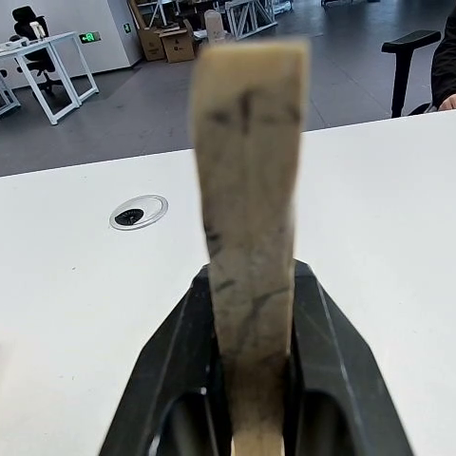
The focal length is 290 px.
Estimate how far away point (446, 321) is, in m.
0.17
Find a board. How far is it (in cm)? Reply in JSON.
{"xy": [248, 85], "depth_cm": 4.1}
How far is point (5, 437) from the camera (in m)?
0.15
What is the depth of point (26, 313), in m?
0.21
